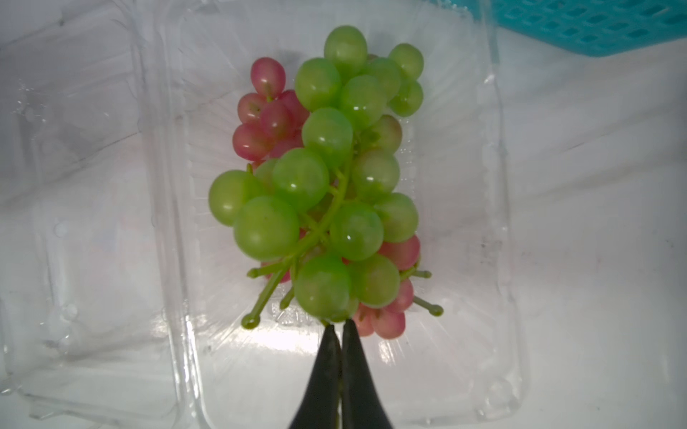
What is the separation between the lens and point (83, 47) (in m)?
0.141

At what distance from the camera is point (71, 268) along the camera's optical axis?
0.143m

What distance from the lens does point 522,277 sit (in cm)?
15.3

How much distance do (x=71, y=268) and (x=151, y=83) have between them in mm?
113

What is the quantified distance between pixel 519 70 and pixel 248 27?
17.0 cm

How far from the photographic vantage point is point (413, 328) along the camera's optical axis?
0.494ft

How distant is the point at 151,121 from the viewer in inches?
5.64

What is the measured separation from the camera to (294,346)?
14.9cm

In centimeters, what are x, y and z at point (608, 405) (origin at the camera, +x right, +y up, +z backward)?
(17.6, -12.1, -15.6)

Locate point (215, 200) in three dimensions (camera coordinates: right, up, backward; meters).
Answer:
(-0.039, 0.002, -0.078)

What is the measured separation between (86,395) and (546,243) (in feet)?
0.973

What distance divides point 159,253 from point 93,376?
0.080 meters

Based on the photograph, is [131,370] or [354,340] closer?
[354,340]

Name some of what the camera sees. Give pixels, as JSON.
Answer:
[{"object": "open clear container", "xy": [494, 186]}]

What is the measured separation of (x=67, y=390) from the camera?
14.4 cm

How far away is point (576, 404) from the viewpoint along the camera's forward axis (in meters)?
0.155

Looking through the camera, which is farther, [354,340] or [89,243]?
[89,243]
